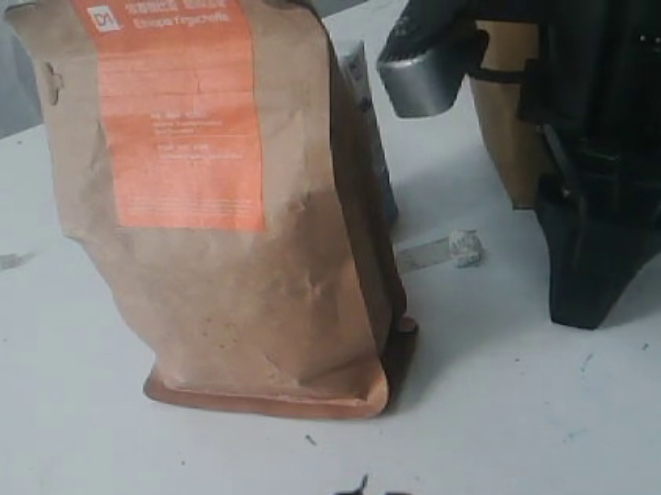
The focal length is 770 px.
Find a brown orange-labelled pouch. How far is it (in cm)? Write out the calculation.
Position in the image: (215, 184)
Edges: (79, 241), (369, 163)
Size in the image = sqrt((369 - 79)^2 + (241 - 163)^2) = 300 px
Actual size: about 10.5 cm
Depth = focal length * actual size / size in the image = 770 * 10.5 / 300 = 26.9 cm
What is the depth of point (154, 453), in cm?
33.3
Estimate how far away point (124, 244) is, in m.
0.263
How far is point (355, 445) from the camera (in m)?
0.315
